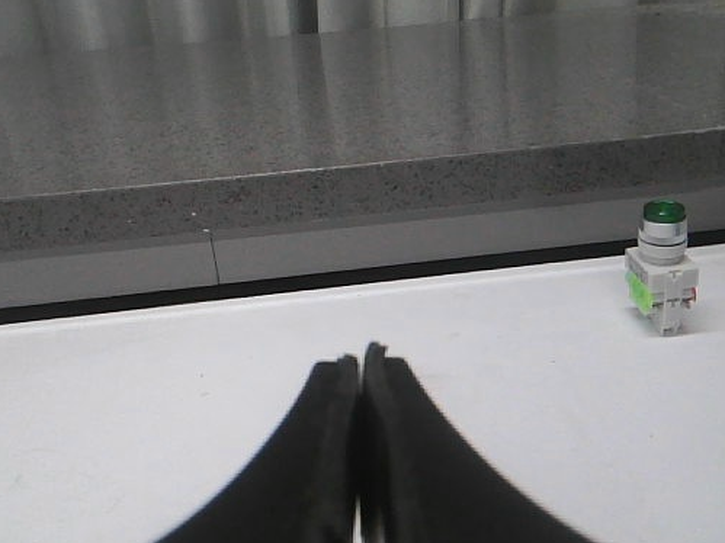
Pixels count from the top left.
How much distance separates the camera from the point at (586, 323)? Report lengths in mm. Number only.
475

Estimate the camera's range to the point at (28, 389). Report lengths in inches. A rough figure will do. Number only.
18

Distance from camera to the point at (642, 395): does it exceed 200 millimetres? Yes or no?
Yes.

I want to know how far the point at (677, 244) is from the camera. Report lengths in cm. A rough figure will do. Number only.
43

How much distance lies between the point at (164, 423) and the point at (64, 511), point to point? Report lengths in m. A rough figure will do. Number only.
0.07

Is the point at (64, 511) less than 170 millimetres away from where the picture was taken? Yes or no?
No.

